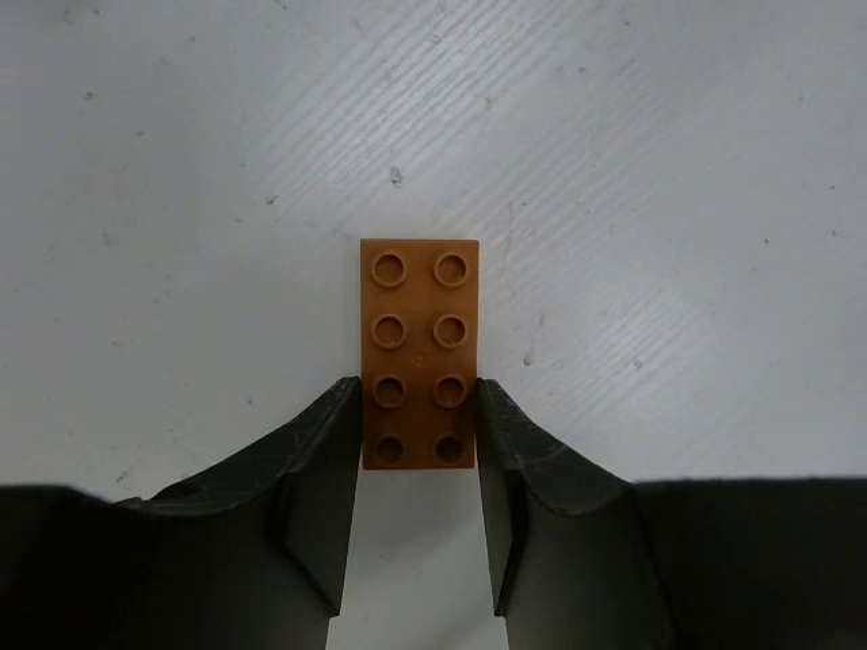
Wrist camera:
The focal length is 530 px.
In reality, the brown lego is three centimetres wide.
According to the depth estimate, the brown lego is fourteen centimetres from the camera.
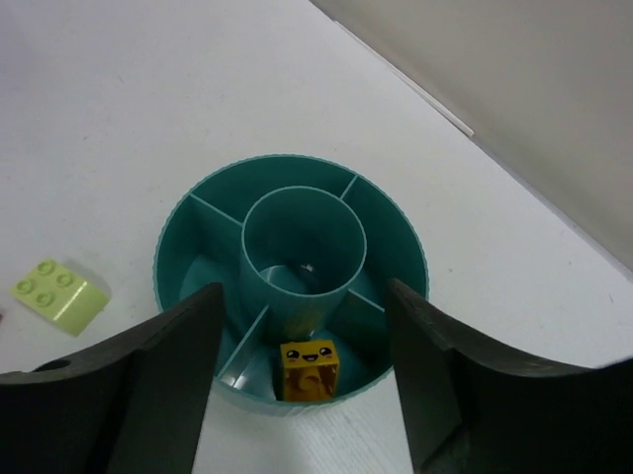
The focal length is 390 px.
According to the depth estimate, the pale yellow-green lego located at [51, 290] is twenty-six centimetres from the camera.
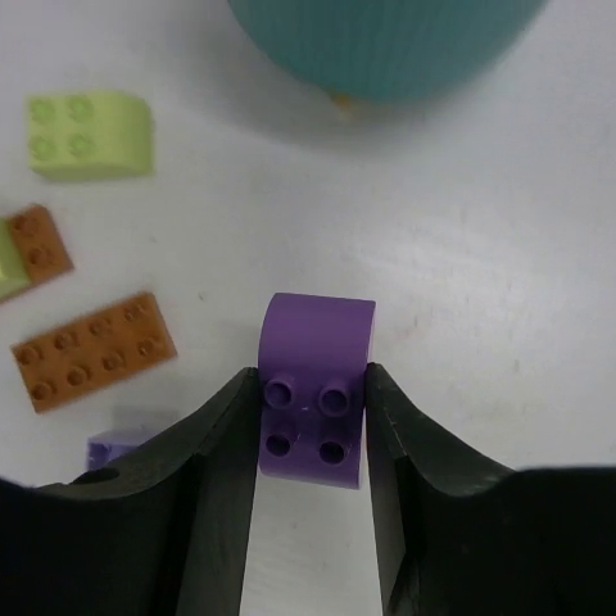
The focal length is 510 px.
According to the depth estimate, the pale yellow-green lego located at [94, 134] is twenty-one centimetres from the camera.
